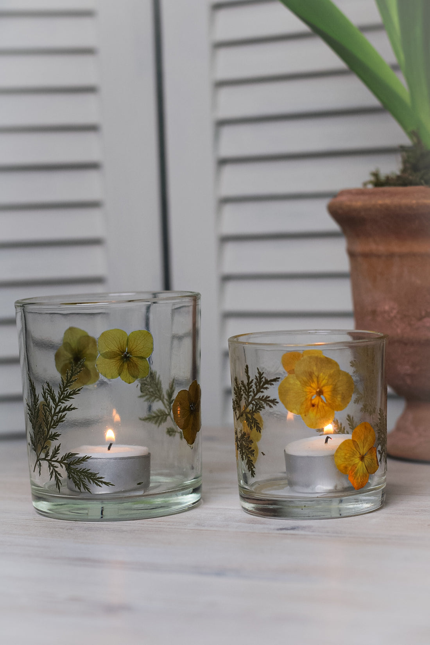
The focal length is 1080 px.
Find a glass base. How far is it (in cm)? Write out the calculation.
Pixel: (117, 504)
Edges: (35, 507), (199, 500)
Span in the image = sqrt((199 - 35)^2 + (507 - 500)^2) = 164 px
Real span: about 7.5 cm
Distance = focal length * real span / span in the image = 1080 * 7.5 / 164 = 49.4 cm
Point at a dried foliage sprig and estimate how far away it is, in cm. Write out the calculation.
Pixel: (49, 433)
Edges: (47, 382), (79, 490)
Span in the image = sqrt((79 - 47)^2 + (490 - 382)^2) = 113 px
Real span: about 5.2 cm
Distance = focal length * real span / span in the image = 1080 * 5.2 / 113 = 49.7 cm
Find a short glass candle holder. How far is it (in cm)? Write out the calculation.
Pixel: (111, 404)
Edges: (108, 295), (117, 518)
Span in the image = sqrt((117 - 108)^2 + (518 - 295)^2) = 223 px
Real span: about 10.2 cm
Distance = focal length * real span / span in the image = 1080 * 10.2 / 223 = 49.4 cm
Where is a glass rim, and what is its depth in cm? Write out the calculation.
Pixel: (106, 298)
Edges: (15, 302), (199, 294)
Span in the image = sqrt((199 - 15)^2 + (302 - 294)^2) = 184 px
Real span: about 9.4 cm
Distance = focal length * real span / span in the image = 1080 * 9.4 / 184 = 55.2 cm
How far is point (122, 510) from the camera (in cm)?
48.8
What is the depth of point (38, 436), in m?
0.501
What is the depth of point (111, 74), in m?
0.775
